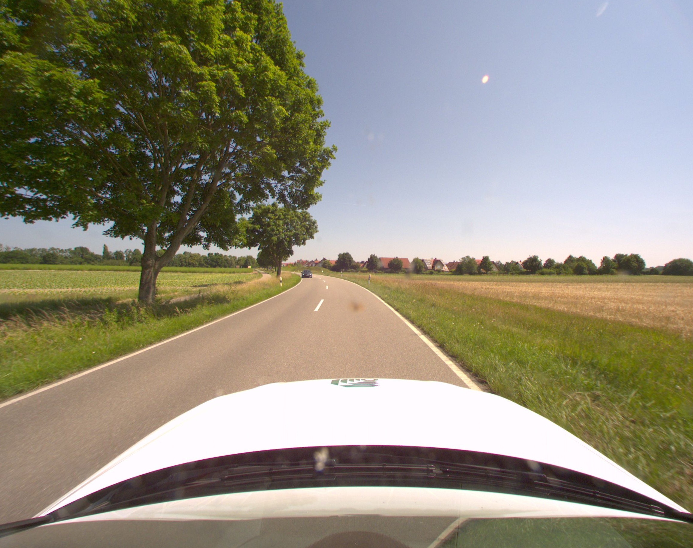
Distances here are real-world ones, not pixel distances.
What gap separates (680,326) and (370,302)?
10.2 metres

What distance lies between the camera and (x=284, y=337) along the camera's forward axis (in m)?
6.63

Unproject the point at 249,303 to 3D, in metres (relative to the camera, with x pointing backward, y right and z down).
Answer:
(-13.20, -4.38, 1.29)

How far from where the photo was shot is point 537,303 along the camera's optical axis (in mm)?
15540

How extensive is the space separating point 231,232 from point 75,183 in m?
9.40

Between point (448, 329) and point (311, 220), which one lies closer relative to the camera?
point (448, 329)

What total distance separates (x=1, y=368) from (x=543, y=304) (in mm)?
18364

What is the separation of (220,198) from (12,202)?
243 inches

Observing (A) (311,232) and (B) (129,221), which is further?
(A) (311,232)

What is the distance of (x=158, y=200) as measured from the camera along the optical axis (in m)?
10.3

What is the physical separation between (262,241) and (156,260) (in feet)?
83.1

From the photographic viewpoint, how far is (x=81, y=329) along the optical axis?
23.0ft

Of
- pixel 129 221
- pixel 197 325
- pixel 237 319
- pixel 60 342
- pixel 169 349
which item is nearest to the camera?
pixel 169 349

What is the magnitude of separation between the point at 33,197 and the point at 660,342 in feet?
51.8

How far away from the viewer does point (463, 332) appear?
5991mm

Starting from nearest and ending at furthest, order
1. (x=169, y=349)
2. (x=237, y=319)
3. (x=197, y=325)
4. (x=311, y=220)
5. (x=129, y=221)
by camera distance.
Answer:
(x=169, y=349)
(x=197, y=325)
(x=237, y=319)
(x=129, y=221)
(x=311, y=220)

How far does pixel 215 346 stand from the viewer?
5889mm

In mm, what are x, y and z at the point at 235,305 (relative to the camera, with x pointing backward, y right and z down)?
(-11705, -4432, 1252)

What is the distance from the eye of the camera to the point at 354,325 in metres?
7.82

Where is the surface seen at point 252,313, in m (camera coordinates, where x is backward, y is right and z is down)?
(-10.50, -3.36, 1.38)

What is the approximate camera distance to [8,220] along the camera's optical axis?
8.20 metres

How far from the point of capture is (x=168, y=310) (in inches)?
450
